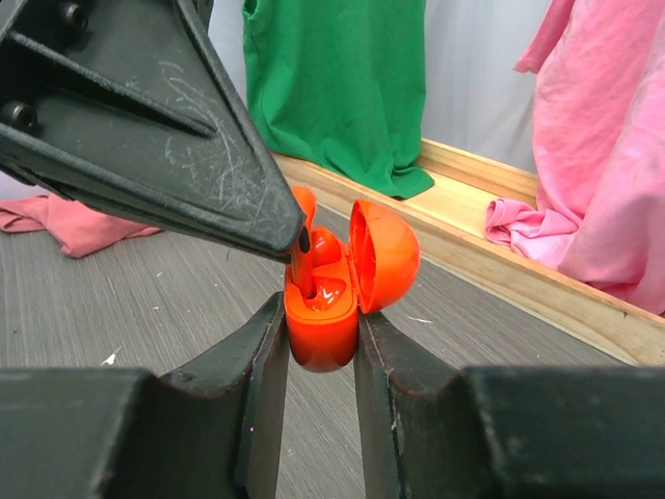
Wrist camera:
Which is farther from the spot the photo was taken from, pixel <380, 449> or pixel <176, 255>? Answer in a sentence. Answer: Pixel <176, 255> is the more distant one.
Looking at this photo, would you say pixel <506, 133> is nearer to the camera than pixel <255, 263>? (Y/N) Answer: N
Say the depth of pixel <395, 190>. Answer in a sentence. Answer: The camera is 23.7 in from pixel <395, 190>.
What distance separates pixel <255, 263> from pixel <176, 255>? Tell me briefly. Answer: About 3.8 in, straight-line.
